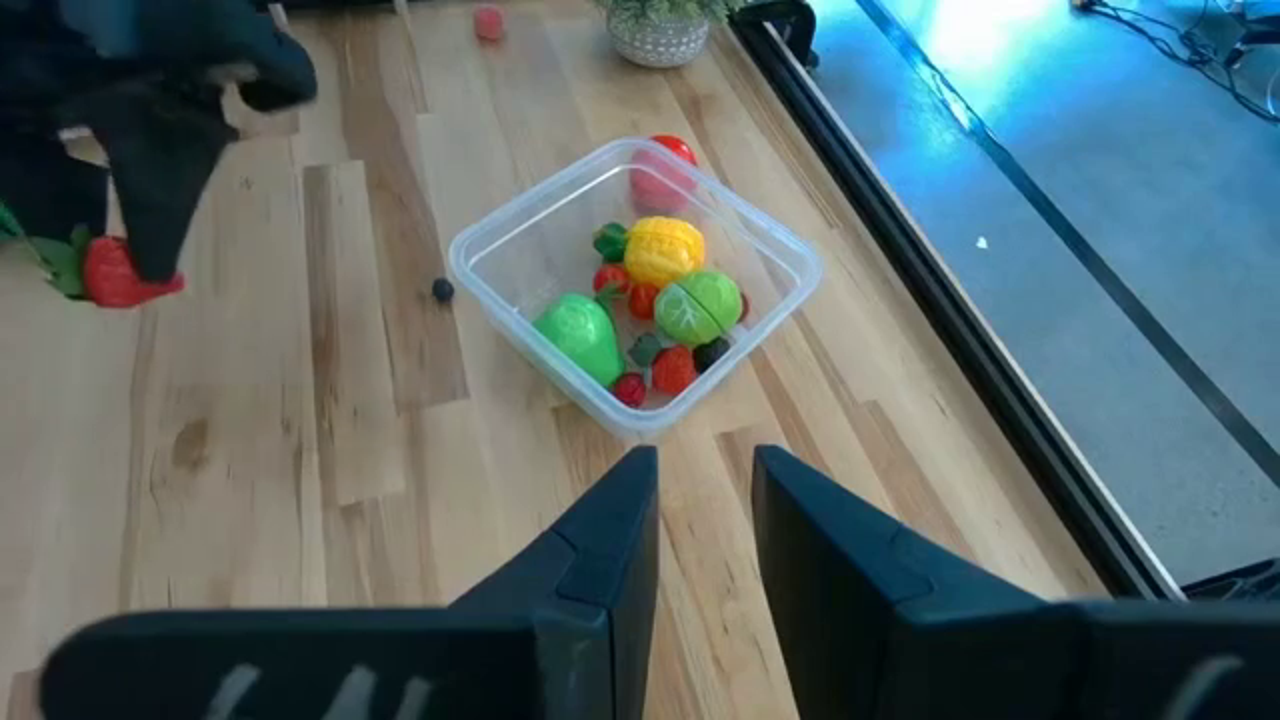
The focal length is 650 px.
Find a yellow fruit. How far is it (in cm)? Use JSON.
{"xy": [665, 257], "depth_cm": 41.2}
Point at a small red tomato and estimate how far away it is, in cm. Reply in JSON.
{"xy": [643, 299], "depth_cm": 41.8}
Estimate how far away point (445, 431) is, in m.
0.384
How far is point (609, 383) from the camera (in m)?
0.379
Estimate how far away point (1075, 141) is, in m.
2.272
